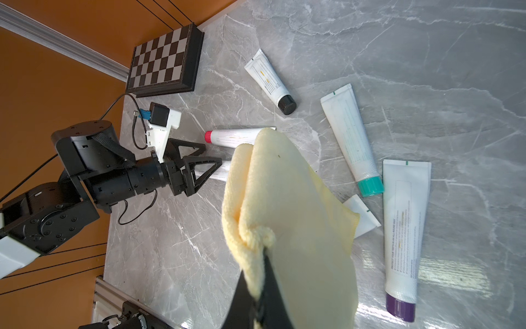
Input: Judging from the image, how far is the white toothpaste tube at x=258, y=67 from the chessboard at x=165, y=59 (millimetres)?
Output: Close to 320 mm.
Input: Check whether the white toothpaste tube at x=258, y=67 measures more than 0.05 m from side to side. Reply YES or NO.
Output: NO
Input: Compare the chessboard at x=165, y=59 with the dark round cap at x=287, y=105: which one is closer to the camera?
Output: The dark round cap is nearer.
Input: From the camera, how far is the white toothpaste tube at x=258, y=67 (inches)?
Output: 14.9 in, roughly.
